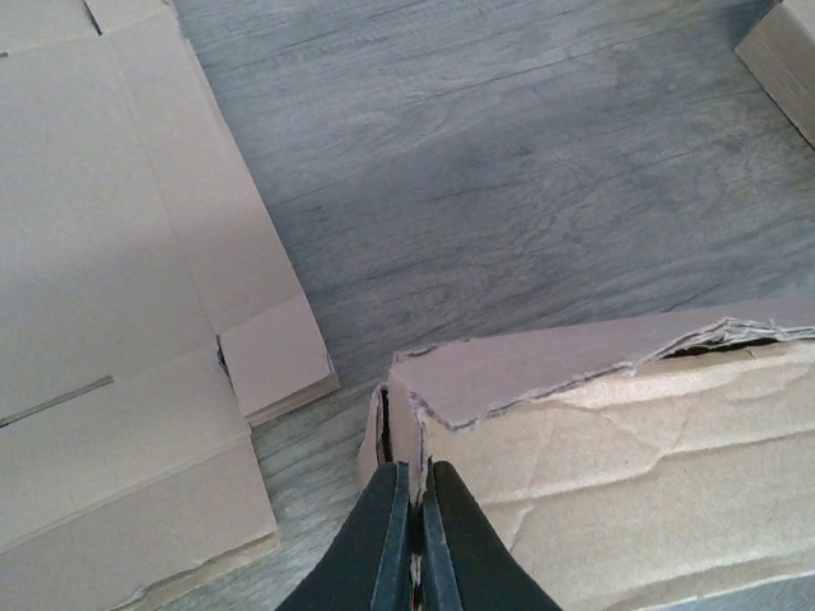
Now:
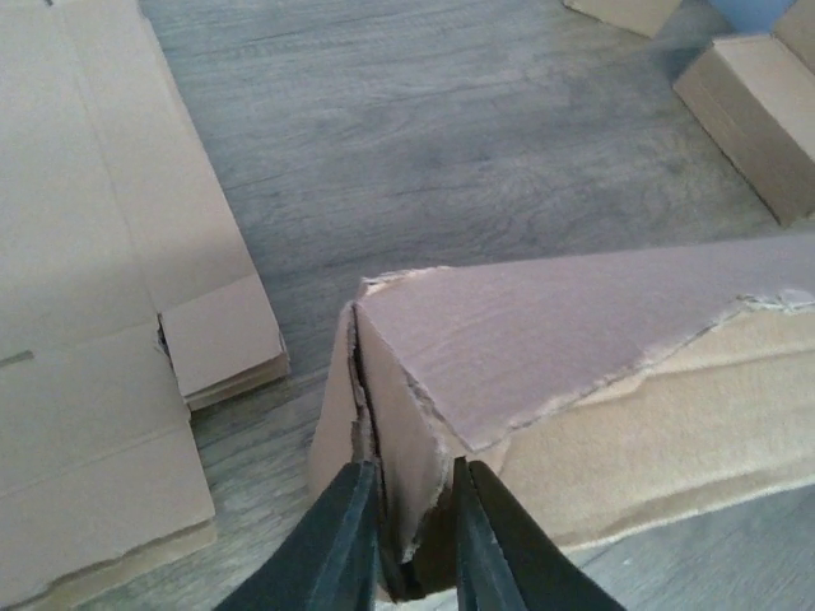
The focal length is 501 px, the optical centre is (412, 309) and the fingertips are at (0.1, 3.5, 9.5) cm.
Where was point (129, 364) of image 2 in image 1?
[194, 385]
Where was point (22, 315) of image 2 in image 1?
[100, 342]
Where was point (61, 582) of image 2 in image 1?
[153, 588]
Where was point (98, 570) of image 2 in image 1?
[182, 578]
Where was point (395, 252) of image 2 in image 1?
[436, 260]
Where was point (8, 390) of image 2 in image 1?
[95, 412]
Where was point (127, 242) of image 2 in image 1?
[184, 266]
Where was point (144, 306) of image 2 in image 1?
[204, 329]
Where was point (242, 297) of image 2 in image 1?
[291, 317]
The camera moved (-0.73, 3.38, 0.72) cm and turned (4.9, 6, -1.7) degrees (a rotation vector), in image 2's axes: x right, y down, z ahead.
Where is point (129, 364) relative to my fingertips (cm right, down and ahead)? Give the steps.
Same point in image 1: (194, 385)
Lens distortion: small
Corrected for the turn = (194, 385) rotated by (-4.9, -6, 1.7) degrees = (121, 427)
Shift in y = 427 - 364 = 63 px
Pixels from centre = 427 - 309 = 118 px
Depth = (focal length * move down - pixels from centre * move ahead) / shift = (501 * 3.38 - 118 * 0.72) / 63 = (1693.38 - 84.96) / 63 = 1608.42 / 63 = 25.5 cm
Right of the camera: about -14.6 cm
Down from the camera: about 2.8 cm
Offset = (right, down, depth) - fingertips = (-14.6, 2.8, 25.5) - (0.1, 3.5, 9.5) = (-14.7, -0.7, 16.0) cm
Between the fingers? no
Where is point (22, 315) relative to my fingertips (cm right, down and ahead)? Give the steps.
Same point in image 1: (100, 342)
Lens distortion: small
Corrected for the turn = (100, 342) rotated by (-4.9, -6, 1.7) degrees = (17, 379)
Shift in y = 379 - 315 = 64 px
Pixels from centre = 379 - 309 = 70 px
Depth = (focal length * move down - pixels from centre * move ahead) / shift = (501 * 3.38 - 70 * 0.72) / 64 = (1693.38 - 50.4) / 64 = 1642.98 / 64 = 25.7 cm
Right of the camera: about -20.4 cm
Down from the camera: about 0.3 cm
Offset = (right, down, depth) - fingertips = (-20.4, 0.3, 25.7) - (0.1, 3.5, 9.5) = (-20.5, -3.2, 16.2) cm
Between the fingers? no
